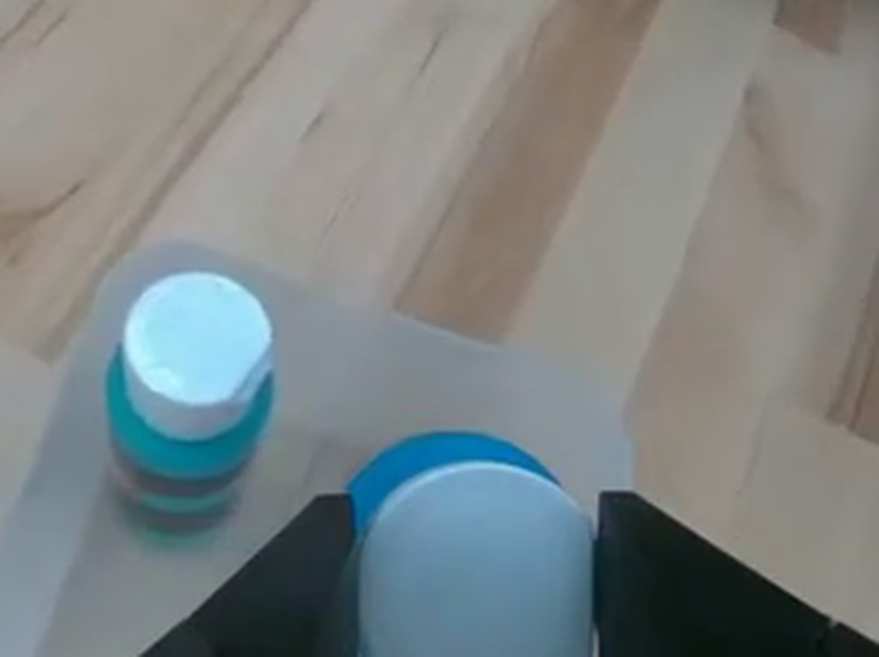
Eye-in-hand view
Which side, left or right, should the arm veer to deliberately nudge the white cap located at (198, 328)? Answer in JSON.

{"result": "left"}

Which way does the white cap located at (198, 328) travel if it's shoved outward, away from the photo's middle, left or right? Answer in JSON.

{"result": "left"}

